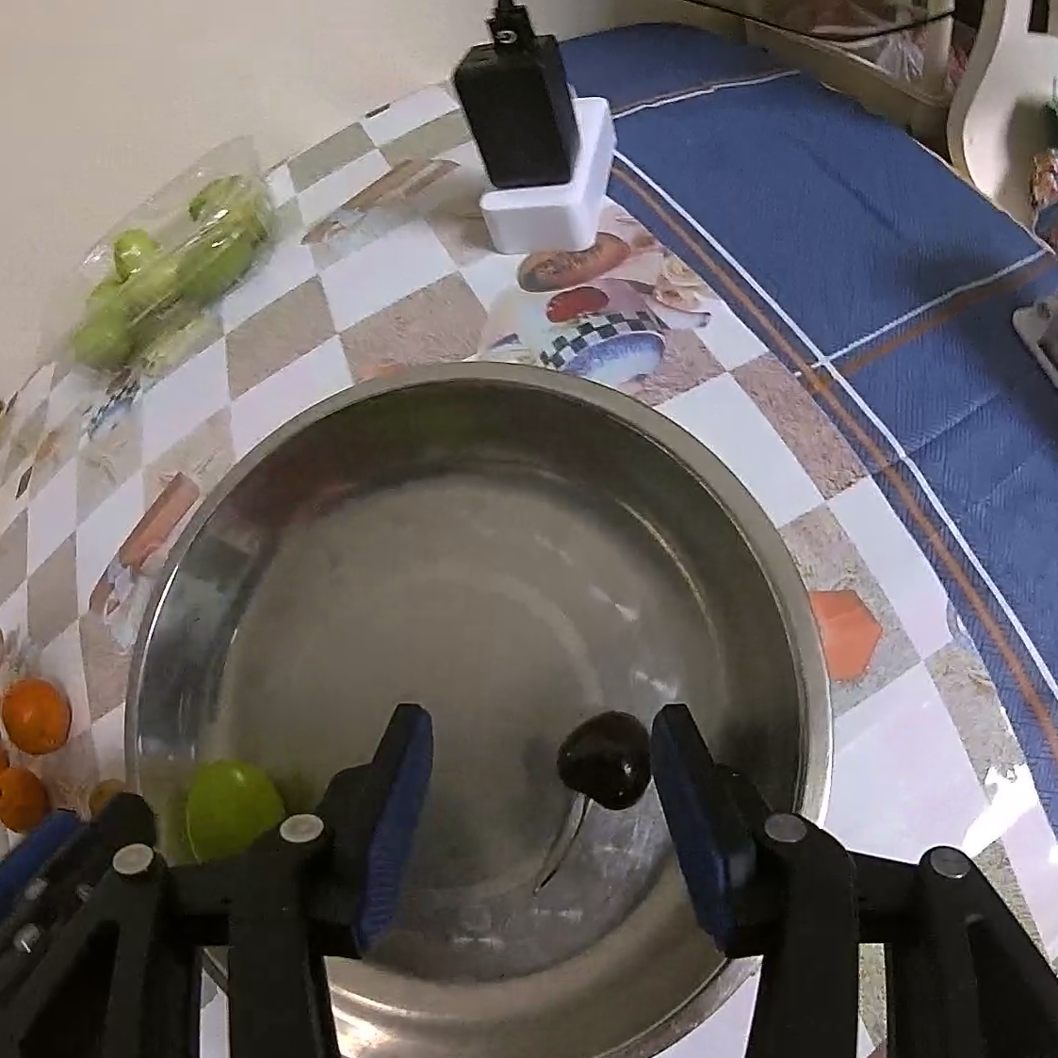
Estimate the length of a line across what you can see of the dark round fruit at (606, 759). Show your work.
Real size ~ 2.6 cm
Endpoints: (587, 796), (631, 715)
Size in the image = sqrt((631 - 587)**2 + (796 - 715)**2) = 92 px
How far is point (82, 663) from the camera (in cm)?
23.0
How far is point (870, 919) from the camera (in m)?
0.062
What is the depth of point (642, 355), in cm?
20.7
